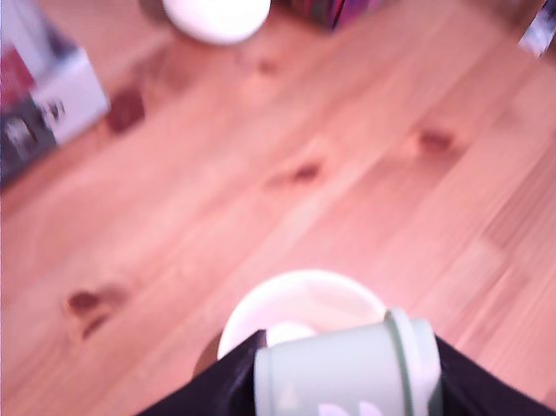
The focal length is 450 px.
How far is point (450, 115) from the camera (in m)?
0.366
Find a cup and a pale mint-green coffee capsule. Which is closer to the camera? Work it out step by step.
Cup: at (300, 304), depth ≈ 23.8 cm
Pale mint-green coffee capsule: at (355, 387), depth ≈ 9.5 cm
Comparison: 9.5 < 23.8
Closer: pale mint-green coffee capsule
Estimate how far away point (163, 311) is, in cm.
27.3
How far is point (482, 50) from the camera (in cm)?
40.1
